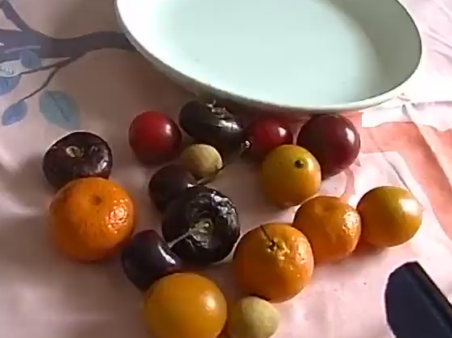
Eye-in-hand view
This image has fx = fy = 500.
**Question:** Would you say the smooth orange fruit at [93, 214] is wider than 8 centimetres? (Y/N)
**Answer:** N.

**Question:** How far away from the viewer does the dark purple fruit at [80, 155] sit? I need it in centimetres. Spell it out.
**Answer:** Twenty-nine centimetres.

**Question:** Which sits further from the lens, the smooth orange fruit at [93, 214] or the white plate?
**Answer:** The white plate.

